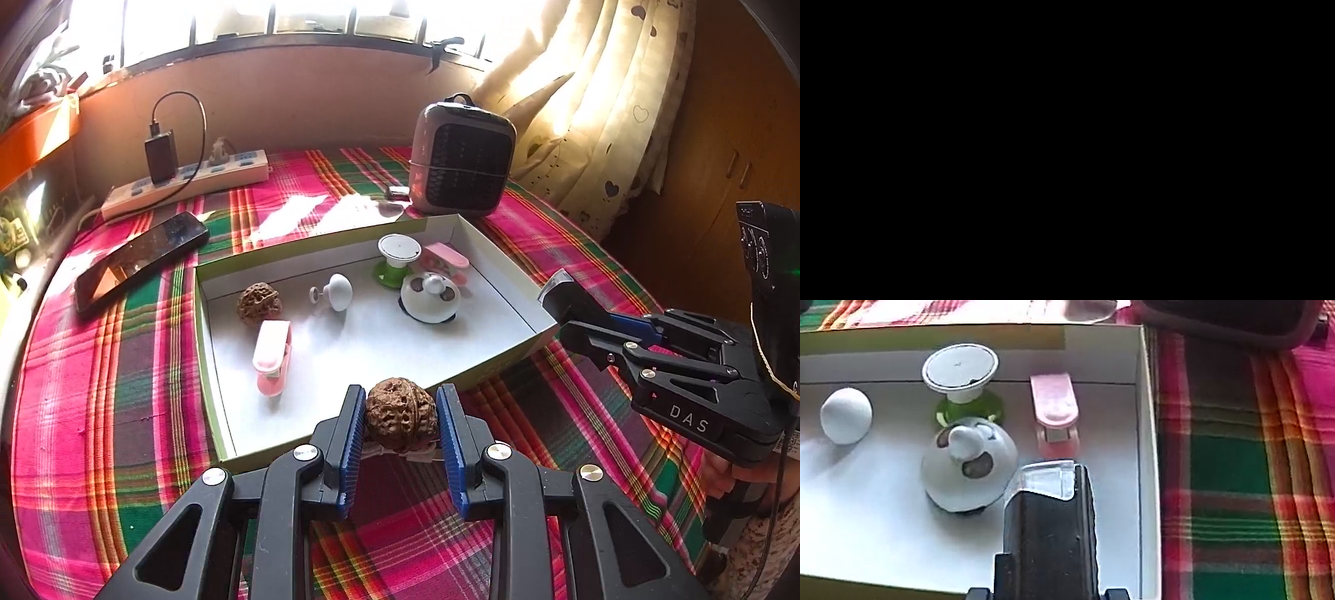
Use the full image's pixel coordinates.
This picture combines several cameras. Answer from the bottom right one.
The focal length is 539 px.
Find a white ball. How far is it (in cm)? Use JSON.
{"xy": [847, 413], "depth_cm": 23.6}
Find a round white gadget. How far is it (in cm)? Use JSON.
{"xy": [969, 465], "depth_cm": 20.9}
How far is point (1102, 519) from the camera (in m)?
0.210
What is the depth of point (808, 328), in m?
0.335
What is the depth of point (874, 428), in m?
0.255
